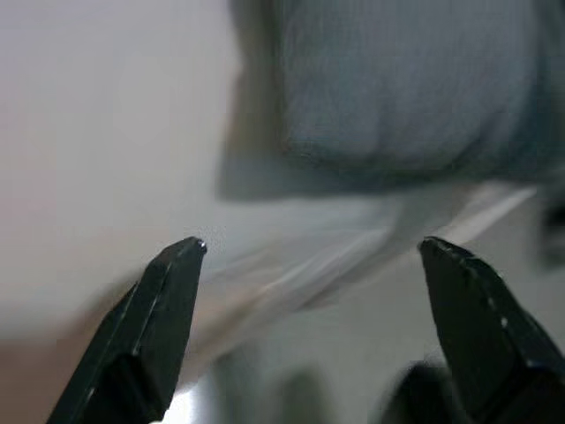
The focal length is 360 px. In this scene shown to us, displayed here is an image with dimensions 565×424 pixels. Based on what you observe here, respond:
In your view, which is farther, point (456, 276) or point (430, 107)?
point (430, 107)

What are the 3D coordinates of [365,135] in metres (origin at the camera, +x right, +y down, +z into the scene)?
(0.031, -0.029, 0.140)

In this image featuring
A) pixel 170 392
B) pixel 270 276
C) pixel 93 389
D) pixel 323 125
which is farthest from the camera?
pixel 270 276

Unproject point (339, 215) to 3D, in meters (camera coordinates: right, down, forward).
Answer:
(0.032, 0.003, 0.210)

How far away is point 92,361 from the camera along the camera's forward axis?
0.215 ft

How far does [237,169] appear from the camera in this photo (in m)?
0.176

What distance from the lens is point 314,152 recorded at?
0.451 ft

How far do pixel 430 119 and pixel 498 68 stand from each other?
0.048 m

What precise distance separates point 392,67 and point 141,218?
0.116 meters

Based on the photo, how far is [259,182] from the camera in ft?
0.591

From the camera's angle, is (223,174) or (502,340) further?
(223,174)

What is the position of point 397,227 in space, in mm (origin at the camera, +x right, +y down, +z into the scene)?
(79, 12, 251)

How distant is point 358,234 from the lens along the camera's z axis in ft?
0.733

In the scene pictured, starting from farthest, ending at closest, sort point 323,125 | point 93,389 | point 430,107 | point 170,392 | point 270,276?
point 270,276 > point 430,107 > point 323,125 > point 170,392 > point 93,389

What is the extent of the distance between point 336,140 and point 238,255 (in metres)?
0.071

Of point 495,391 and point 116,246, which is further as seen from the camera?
point 116,246

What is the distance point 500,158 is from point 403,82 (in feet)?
0.296

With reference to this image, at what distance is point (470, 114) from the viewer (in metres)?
0.165

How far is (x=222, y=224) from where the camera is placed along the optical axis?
0.536 feet

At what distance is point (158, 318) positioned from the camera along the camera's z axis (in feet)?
0.247

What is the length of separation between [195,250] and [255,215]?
0.071 metres

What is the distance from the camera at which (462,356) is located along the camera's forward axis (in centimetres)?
8.3

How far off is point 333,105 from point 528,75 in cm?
11.3
